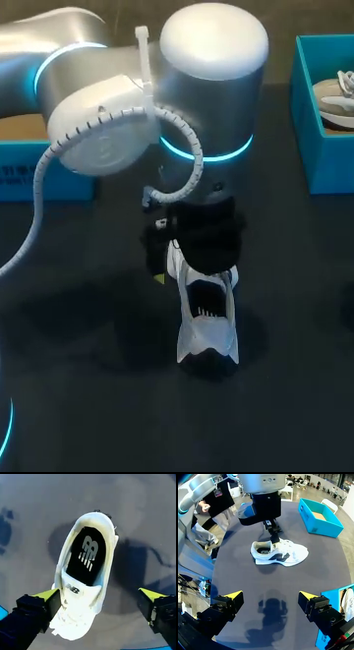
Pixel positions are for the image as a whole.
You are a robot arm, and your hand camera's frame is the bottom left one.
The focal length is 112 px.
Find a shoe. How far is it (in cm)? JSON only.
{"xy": [82, 593], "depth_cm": 13.8}
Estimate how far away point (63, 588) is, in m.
0.145
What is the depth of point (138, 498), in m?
0.237
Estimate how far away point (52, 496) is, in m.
0.229
